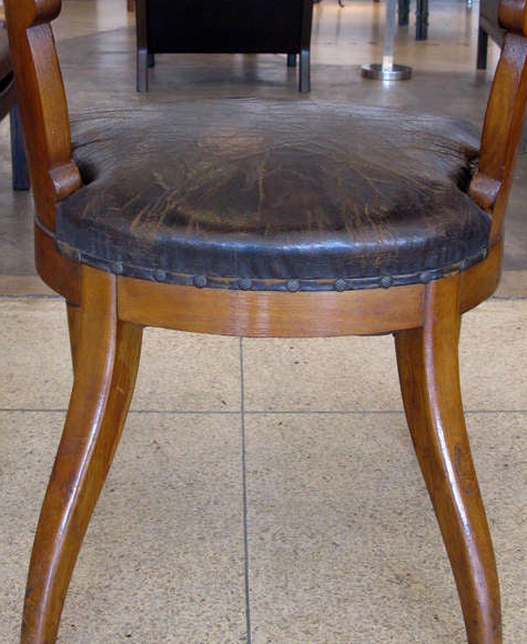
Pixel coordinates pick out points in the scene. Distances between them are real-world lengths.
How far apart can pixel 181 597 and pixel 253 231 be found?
1.81 feet

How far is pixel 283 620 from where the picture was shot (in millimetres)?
1341

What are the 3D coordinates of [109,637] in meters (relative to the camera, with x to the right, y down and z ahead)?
(-0.18, 0.37, 1.31)

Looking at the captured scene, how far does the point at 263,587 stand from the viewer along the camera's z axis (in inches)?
55.3

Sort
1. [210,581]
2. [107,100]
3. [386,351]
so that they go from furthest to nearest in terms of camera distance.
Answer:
[107,100] > [386,351] > [210,581]

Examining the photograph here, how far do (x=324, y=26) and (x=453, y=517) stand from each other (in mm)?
6559

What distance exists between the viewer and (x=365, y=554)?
1.48 meters

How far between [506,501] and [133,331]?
2.19 feet

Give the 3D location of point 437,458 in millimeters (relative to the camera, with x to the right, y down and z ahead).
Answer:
(190, 148, 1202)

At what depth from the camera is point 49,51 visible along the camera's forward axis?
3.77 ft

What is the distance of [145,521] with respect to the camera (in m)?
1.55

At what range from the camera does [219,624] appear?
1.33 metres

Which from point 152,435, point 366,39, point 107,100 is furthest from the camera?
point 366,39

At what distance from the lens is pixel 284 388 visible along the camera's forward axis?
1.96 m

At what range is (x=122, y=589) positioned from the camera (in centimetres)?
140

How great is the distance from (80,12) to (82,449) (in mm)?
7057

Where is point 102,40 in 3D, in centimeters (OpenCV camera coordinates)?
(-94, -164, 633)

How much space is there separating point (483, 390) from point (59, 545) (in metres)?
0.98

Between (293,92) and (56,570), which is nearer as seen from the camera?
(56,570)

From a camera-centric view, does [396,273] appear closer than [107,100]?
Yes

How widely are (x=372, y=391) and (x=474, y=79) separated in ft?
11.9

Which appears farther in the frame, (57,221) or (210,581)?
(210,581)

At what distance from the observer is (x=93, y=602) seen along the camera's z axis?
53.9 inches
